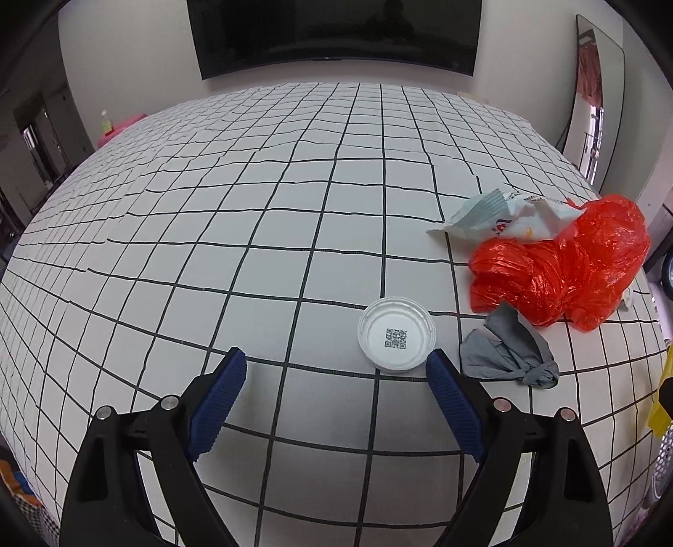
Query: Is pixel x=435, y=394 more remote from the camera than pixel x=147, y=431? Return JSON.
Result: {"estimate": true}
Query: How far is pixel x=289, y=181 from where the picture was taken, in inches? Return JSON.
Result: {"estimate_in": 8}
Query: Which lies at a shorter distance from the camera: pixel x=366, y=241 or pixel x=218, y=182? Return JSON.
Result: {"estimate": "pixel x=366, y=241"}
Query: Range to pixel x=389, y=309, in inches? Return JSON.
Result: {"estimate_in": 6}
